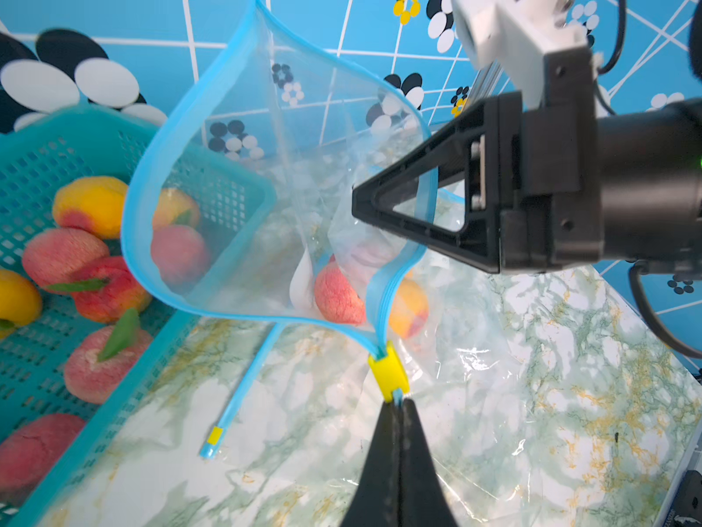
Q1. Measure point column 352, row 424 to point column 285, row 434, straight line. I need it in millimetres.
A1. 73 millimetres

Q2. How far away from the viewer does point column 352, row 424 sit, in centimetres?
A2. 35.8 centimetres

